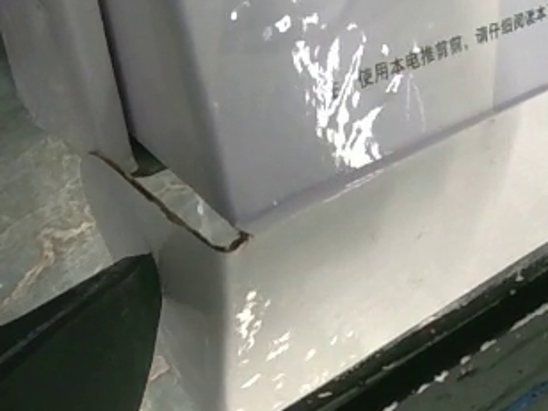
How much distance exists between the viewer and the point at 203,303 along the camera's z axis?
5.75 inches

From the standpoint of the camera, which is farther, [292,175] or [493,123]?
[493,123]

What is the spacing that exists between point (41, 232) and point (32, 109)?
4.2cm

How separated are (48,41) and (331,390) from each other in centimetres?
23.0

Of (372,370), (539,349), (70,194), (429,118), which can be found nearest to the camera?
(429,118)

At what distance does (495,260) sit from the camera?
0.20 meters

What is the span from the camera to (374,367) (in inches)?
13.96

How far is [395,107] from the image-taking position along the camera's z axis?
0.479 feet

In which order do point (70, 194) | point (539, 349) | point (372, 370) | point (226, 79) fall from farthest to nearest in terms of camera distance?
point (539, 349) > point (372, 370) > point (70, 194) > point (226, 79)

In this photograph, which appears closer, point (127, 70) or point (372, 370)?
point (127, 70)

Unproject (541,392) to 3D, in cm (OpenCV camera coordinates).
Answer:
(15.7, 11.0, 43.8)

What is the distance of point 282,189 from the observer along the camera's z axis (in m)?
0.14

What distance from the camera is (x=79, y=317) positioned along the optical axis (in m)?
0.11

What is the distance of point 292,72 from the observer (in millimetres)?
133

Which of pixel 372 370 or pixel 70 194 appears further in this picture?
pixel 372 370

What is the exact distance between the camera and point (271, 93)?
0.433 feet

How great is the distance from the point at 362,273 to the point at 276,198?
32mm

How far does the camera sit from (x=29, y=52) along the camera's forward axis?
175 millimetres

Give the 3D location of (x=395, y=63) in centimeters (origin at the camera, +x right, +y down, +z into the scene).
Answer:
(2.3, -2.7, 14.4)

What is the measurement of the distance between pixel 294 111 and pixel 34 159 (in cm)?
10.4

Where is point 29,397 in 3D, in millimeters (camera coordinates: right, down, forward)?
(-29, 23, 99)

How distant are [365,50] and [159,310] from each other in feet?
0.21

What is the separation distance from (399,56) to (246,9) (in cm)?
3.3
